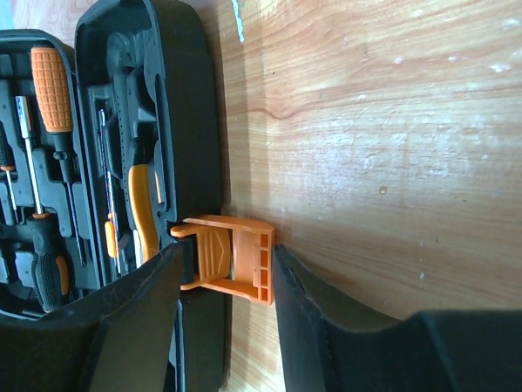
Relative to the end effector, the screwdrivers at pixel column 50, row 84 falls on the left.
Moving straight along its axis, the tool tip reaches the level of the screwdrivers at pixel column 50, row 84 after 0.121 metres.
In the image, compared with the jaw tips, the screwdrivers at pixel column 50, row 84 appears higher.
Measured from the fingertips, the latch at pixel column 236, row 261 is 0.013 metres away.
